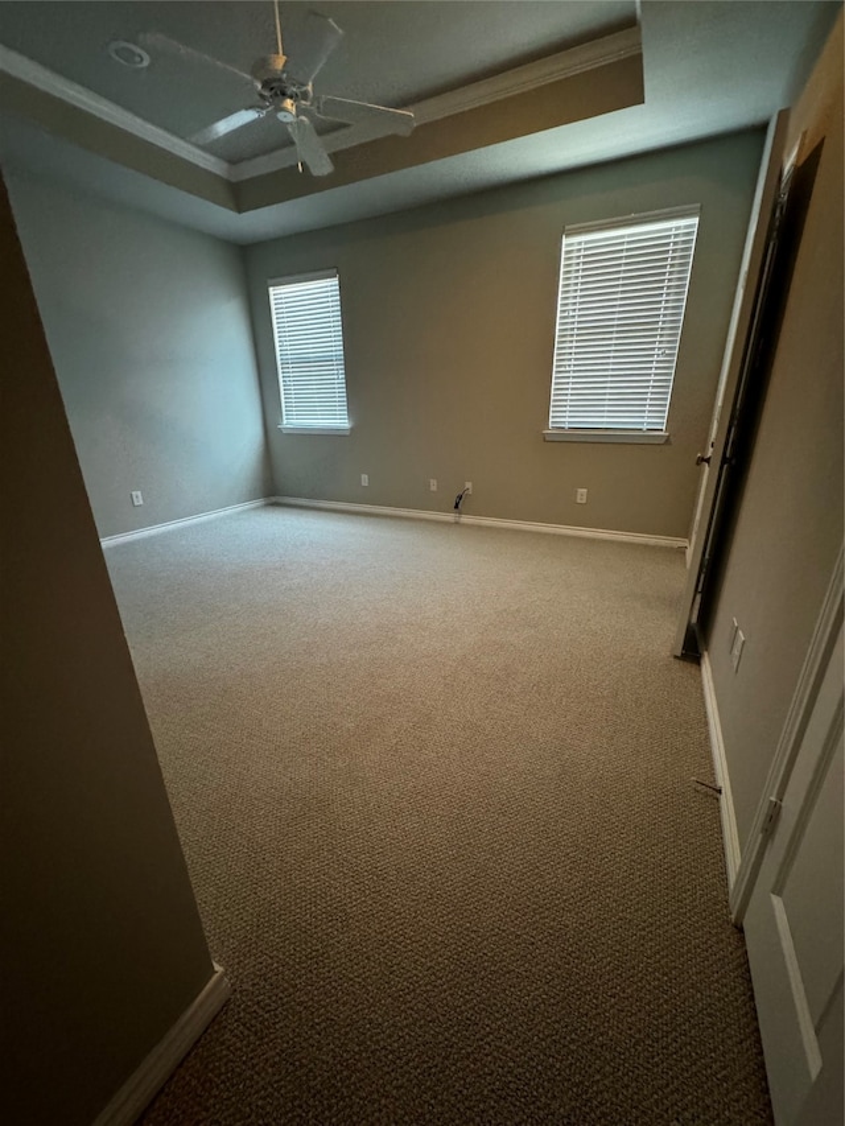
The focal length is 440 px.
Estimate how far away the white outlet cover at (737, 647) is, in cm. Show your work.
Edge pixels: (742, 630), (733, 670)
True size ≈ 14.1 cm
Size in pixels = √((742 − 733)² + (670 − 630)²) = 41 px
Distance = focal length × true size / size in pixels = 440 × 14.1 / 41 = 151.3 cm
